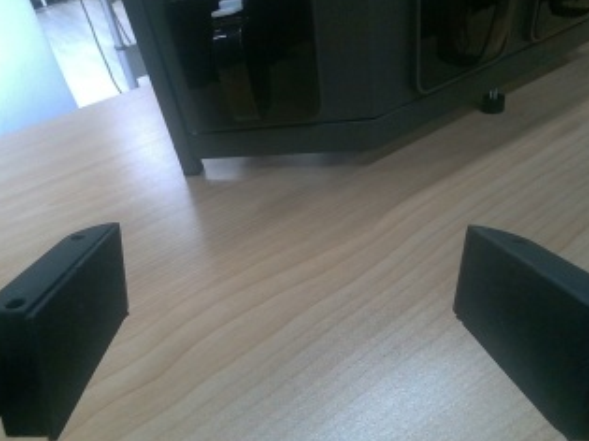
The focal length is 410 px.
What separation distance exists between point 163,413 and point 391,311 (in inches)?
3.57

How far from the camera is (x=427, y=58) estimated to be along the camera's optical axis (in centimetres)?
22.8

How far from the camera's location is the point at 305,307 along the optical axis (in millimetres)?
166

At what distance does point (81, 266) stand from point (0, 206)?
0.27 m

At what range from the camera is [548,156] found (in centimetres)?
23.3

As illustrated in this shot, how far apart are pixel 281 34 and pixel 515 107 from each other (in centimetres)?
17.9

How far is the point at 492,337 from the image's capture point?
8.9 centimetres

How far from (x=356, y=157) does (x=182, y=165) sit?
4.46 inches

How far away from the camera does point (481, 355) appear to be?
14.1cm

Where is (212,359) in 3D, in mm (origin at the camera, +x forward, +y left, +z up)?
(150, 31, -52)

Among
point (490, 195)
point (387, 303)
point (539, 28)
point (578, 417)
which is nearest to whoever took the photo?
point (578, 417)

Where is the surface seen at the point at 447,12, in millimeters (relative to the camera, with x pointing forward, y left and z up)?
(221, -80, 110)

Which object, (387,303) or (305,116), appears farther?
(305,116)

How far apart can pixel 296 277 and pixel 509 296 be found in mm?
106

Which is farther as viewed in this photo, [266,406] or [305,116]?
[305,116]

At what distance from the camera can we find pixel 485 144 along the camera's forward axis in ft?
0.83

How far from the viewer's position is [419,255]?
18.3 centimetres

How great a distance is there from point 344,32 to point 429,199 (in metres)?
0.09

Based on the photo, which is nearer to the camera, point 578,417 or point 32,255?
point 578,417

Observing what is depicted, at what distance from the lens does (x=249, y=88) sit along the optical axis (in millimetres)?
196

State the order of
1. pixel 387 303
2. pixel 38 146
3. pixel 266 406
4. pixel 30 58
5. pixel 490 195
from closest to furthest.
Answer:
pixel 266 406
pixel 387 303
pixel 490 195
pixel 38 146
pixel 30 58

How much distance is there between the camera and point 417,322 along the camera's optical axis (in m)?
0.15

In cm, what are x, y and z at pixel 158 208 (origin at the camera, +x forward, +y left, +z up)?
(24.3, 8.4, 0.7)
